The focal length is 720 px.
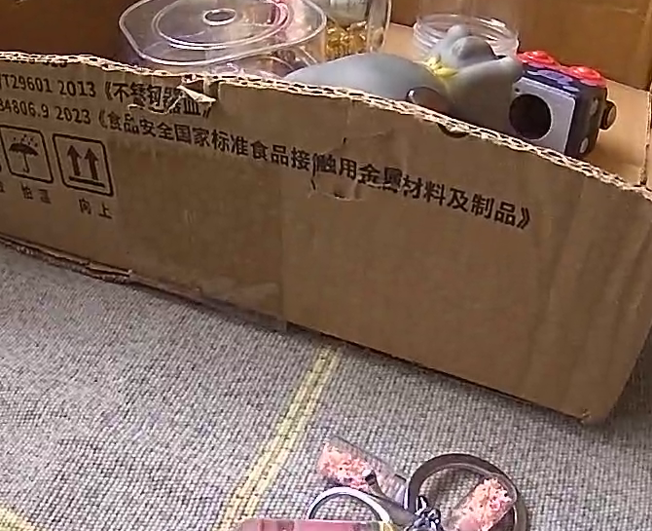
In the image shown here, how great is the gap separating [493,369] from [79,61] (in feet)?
0.454

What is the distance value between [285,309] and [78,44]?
0.178 m

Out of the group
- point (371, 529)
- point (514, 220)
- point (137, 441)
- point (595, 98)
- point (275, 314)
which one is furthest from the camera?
point (595, 98)

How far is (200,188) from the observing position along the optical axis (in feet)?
0.629

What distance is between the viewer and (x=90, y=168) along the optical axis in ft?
0.668

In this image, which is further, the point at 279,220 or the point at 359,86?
the point at 359,86

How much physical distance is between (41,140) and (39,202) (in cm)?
2.5

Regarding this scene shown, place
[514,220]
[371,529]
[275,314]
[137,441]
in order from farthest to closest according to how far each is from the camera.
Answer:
[275,314] → [137,441] → [514,220] → [371,529]

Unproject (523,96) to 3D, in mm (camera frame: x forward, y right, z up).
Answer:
(254, 71, 63)

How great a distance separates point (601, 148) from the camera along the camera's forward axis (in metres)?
0.290

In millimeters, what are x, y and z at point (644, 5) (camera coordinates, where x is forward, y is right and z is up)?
(329, 159, 139)

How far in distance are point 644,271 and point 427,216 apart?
0.052 m

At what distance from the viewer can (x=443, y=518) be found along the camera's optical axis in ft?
0.543

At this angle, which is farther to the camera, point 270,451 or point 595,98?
point 595,98

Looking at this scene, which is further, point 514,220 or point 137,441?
point 137,441

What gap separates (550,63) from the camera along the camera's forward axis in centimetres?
27.9

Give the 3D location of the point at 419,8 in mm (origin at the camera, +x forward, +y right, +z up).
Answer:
(349, 46, 132)

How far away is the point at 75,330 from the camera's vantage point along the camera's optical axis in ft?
0.702

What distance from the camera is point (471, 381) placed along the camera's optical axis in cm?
19.4

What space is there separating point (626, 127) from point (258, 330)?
0.206m

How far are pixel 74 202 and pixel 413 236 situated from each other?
4.24 inches

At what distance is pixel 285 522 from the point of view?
0.129 m

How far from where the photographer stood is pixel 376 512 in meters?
0.158
